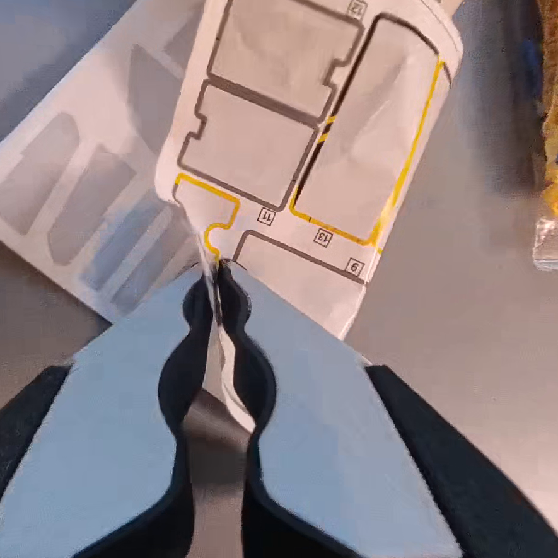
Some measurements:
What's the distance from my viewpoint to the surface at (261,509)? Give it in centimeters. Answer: about 6.8 centimeters
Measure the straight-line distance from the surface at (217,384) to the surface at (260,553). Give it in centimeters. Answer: about 7.9 centimeters
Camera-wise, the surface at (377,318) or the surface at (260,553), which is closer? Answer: the surface at (260,553)
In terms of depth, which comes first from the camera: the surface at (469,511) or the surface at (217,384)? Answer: the surface at (469,511)
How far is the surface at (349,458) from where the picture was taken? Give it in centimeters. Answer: about 7.7 centimeters
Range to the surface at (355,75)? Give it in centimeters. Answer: about 14.3 centimeters
